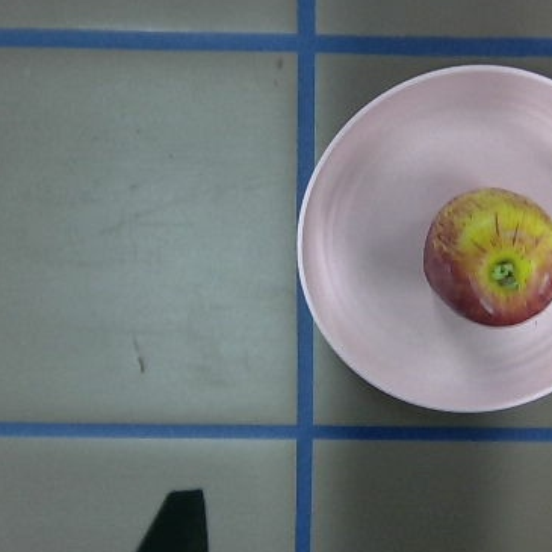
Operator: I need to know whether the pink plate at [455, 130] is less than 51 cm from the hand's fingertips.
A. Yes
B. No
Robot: A
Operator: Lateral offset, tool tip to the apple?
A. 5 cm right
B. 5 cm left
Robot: A
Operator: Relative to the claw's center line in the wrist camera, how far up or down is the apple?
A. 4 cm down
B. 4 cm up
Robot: B
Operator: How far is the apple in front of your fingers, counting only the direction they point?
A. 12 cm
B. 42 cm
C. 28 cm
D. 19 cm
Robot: D
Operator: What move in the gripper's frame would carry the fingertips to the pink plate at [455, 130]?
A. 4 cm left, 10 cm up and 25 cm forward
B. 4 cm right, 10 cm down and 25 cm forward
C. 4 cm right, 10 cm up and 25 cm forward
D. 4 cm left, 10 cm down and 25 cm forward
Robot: C
